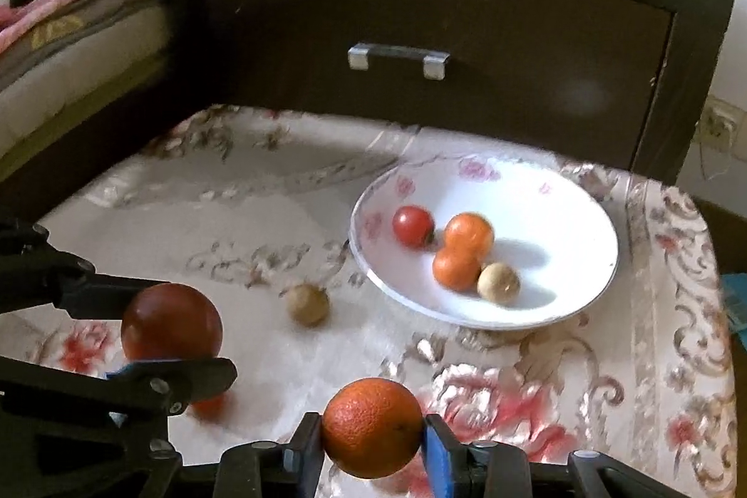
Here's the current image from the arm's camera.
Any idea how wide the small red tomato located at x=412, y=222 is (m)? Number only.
0.029
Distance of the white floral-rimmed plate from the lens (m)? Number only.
0.326
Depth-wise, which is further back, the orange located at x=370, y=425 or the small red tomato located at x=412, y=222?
small red tomato
